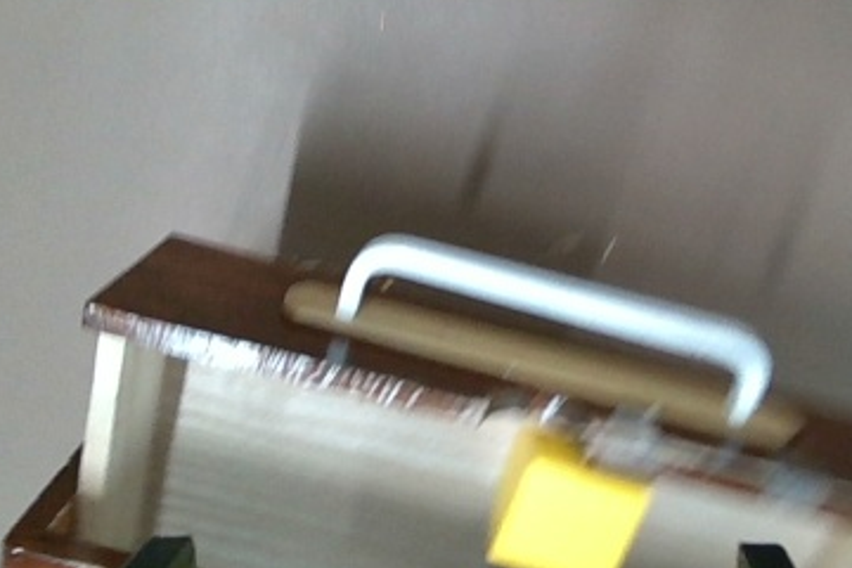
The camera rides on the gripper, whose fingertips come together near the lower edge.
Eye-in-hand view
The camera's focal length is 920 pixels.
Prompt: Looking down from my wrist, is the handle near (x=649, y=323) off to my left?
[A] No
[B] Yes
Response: A

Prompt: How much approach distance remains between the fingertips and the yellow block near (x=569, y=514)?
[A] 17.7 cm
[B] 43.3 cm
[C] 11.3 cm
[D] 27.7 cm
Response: A

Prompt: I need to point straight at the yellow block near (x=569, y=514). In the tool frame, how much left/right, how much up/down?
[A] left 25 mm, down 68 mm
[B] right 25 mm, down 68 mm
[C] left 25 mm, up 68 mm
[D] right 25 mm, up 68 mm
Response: B

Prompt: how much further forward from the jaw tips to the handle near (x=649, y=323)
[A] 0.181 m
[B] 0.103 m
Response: A

